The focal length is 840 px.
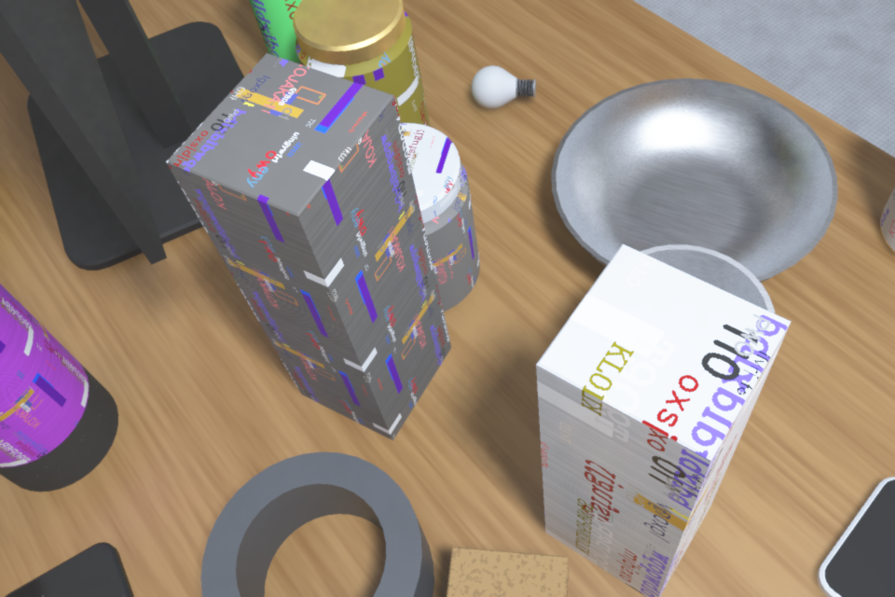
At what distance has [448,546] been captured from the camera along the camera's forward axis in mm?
459

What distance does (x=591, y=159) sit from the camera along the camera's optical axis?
57.3cm

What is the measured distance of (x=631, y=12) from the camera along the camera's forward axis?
677 mm

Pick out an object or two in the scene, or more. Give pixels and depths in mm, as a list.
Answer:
- bowl (695, 174): 574 mm
- monitor (93, 126): 368 mm

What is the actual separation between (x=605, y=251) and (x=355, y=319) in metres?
0.20

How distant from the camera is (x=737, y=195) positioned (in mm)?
560

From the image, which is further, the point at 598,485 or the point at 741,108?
the point at 741,108

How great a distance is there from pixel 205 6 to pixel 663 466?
24.56 inches

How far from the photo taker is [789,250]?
51.1cm

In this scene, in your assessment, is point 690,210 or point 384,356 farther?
point 690,210

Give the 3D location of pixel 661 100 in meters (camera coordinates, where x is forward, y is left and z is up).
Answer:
(0.581, -0.148, 0.137)

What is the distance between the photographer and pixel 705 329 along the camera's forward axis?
29.5cm

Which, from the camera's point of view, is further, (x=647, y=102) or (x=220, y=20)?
(x=220, y=20)

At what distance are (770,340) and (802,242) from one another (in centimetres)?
24.6

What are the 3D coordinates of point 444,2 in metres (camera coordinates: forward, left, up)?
(0.711, 0.003, 0.251)

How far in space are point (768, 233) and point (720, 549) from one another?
0.679 ft

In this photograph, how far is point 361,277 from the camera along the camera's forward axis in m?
0.38

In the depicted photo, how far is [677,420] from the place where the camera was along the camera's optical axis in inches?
10.94
